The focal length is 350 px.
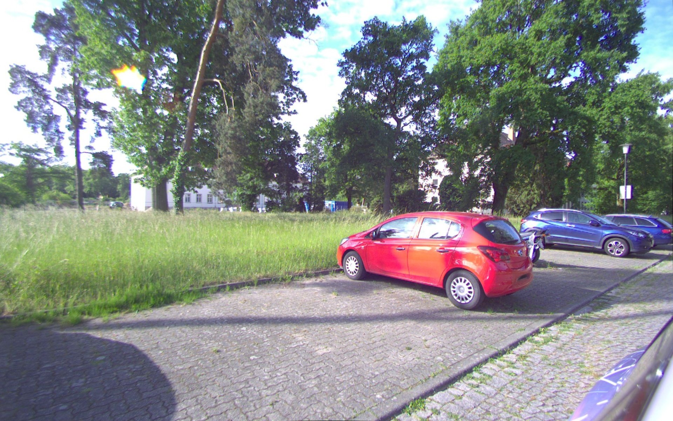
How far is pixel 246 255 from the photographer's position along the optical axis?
747 cm

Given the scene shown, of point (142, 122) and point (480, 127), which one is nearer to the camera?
point (142, 122)

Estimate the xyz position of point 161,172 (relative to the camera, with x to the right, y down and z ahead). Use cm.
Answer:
(-1255, -242, 2555)

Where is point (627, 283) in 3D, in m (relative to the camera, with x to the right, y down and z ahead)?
(6.42, 1.61, 7.54)

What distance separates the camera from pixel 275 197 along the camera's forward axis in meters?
55.7

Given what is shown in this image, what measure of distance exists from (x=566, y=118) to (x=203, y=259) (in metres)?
31.9

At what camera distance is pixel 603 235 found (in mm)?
12384

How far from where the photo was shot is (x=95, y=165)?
36.2m

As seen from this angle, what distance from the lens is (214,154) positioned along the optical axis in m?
24.9

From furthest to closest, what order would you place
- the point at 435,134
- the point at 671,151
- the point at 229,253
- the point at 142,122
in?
the point at 671,151 > the point at 435,134 > the point at 142,122 > the point at 229,253

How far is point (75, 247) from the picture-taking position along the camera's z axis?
5.95m

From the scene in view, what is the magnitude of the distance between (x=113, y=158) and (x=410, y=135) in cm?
3157

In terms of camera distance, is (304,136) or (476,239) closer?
(476,239)

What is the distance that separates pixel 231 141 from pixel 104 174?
23.6 metres

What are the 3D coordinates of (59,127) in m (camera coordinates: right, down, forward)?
(-29.04, -8.13, 37.03)

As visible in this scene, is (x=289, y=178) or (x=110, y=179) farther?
(x=289, y=178)

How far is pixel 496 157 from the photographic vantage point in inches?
1276

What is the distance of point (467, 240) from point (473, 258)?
1.02ft

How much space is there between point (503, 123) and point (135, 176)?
38.1m

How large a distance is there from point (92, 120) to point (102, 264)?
40.7 metres

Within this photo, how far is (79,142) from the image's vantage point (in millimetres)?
36027

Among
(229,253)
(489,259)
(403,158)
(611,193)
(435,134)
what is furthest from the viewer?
(611,193)

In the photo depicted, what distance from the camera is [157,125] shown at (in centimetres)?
2709
